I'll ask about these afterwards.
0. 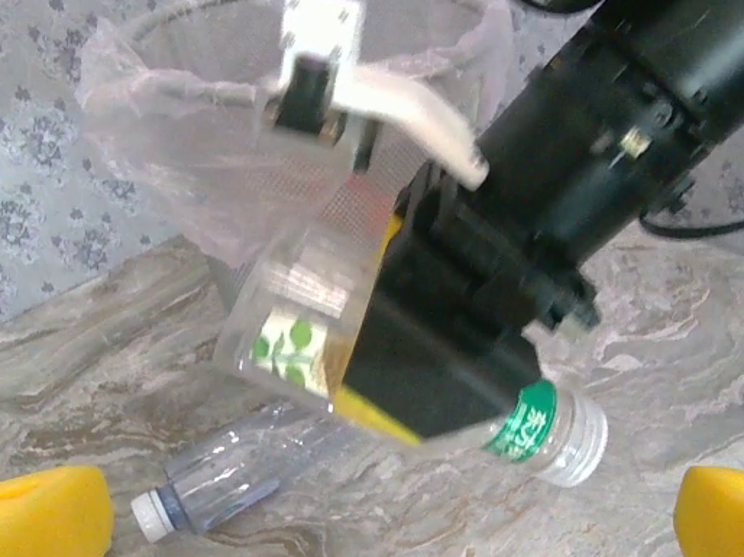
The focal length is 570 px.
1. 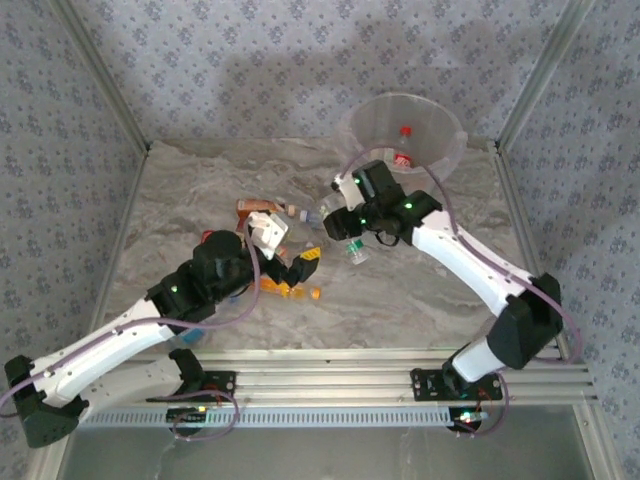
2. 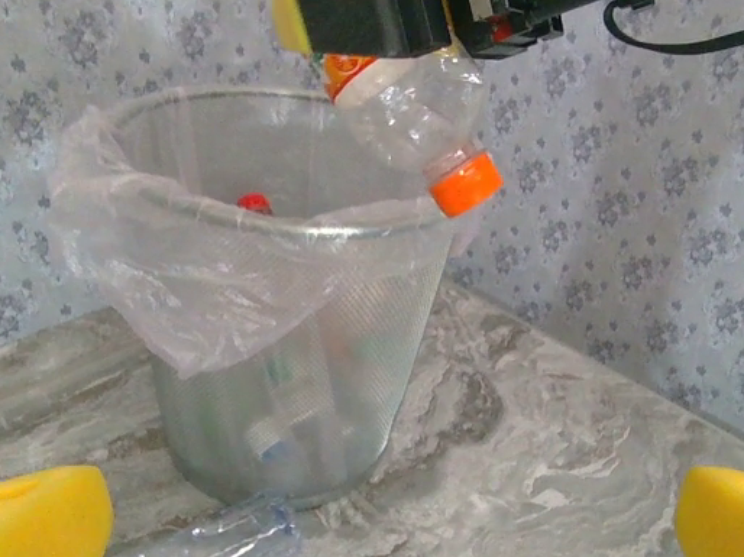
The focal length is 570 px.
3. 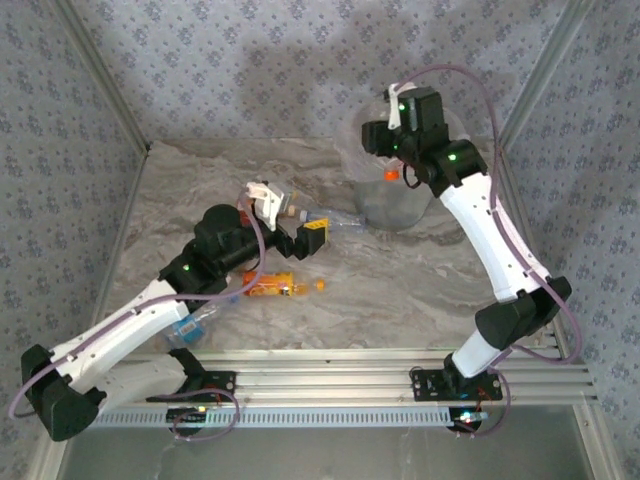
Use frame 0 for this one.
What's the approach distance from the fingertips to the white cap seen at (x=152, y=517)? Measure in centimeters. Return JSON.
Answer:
{"estimate_cm": 20.0}
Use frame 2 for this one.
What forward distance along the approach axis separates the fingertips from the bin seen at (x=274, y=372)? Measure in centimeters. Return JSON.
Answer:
{"estimate_cm": 24.0}
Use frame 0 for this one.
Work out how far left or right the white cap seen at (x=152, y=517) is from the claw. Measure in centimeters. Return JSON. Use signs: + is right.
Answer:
{"right_cm": -15.6}
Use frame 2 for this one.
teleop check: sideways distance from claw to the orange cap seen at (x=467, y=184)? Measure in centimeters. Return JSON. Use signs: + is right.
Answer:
{"right_cm": 3.4}
